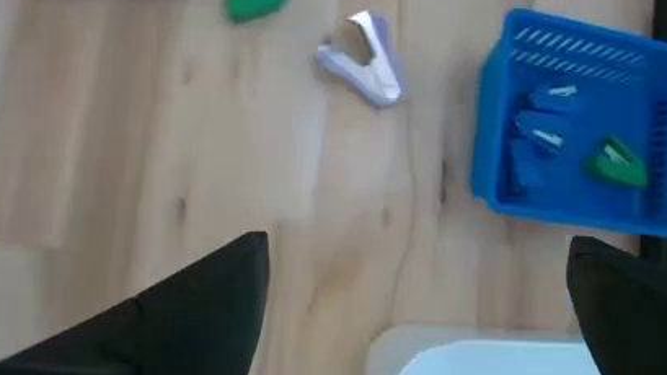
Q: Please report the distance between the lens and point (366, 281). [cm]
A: 31.9
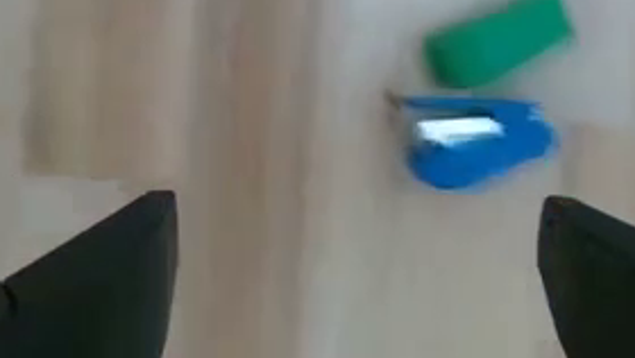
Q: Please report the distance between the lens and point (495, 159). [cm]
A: 19.9
